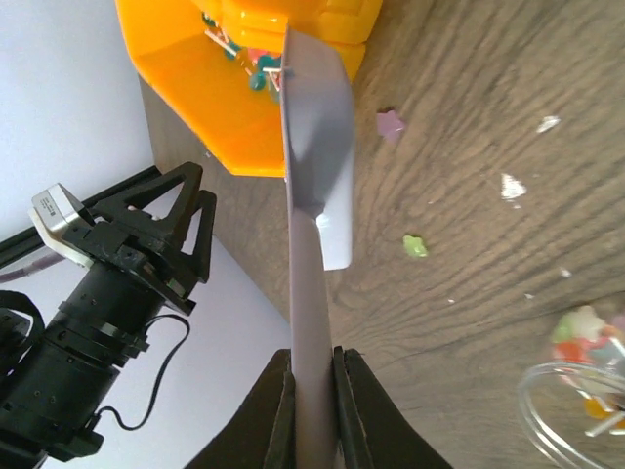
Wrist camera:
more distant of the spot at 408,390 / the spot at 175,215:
the spot at 408,390
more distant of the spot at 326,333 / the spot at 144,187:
the spot at 144,187
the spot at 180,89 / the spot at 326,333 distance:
10.7 in
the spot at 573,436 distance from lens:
11.5 in
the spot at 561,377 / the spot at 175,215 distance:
11.6 in
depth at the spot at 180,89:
11.7 in
